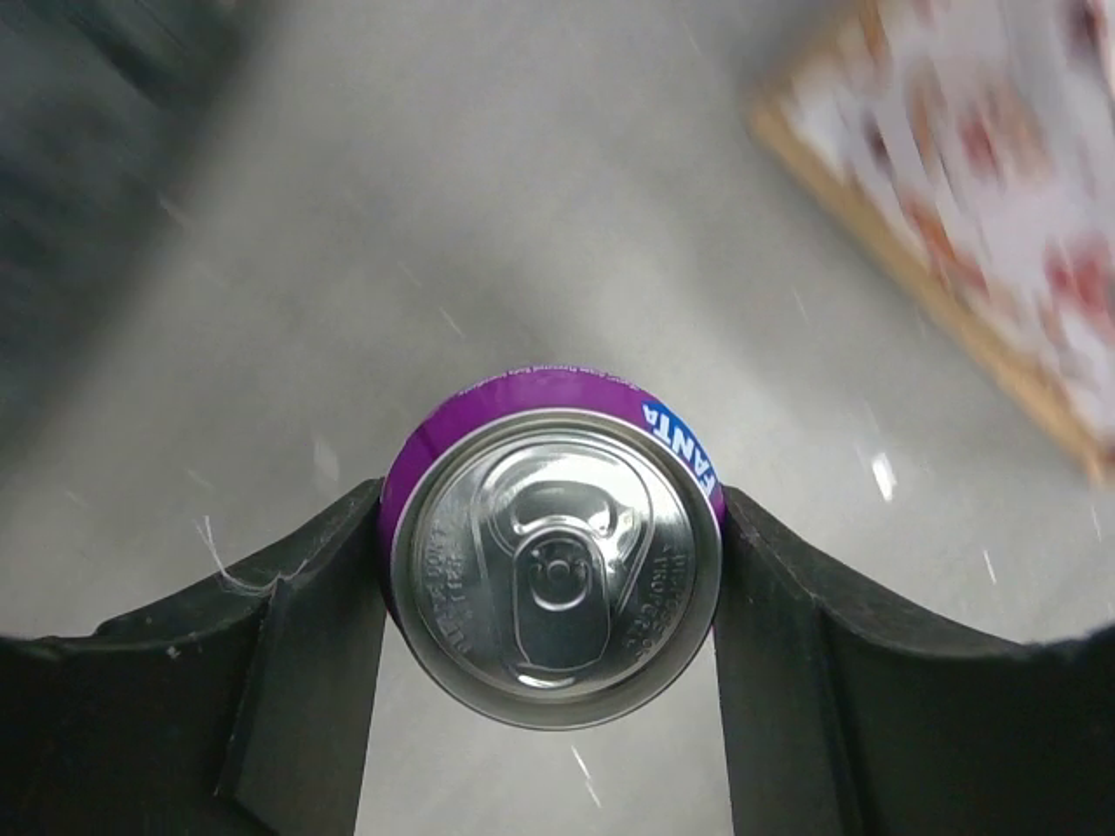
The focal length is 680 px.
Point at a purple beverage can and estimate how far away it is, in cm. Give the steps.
Position in the image: (551, 505)
Edges: (539, 727), (559, 367)
Span in pixels = sqrt((559 - 539)^2 + (727 - 367)^2) = 361 px
Physical span: about 6.2 cm
Depth = focal length * physical span / span in pixels = 680 * 6.2 / 361 = 11.7 cm
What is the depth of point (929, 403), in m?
0.29
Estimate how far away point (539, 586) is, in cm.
11.3
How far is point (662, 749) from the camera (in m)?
0.31
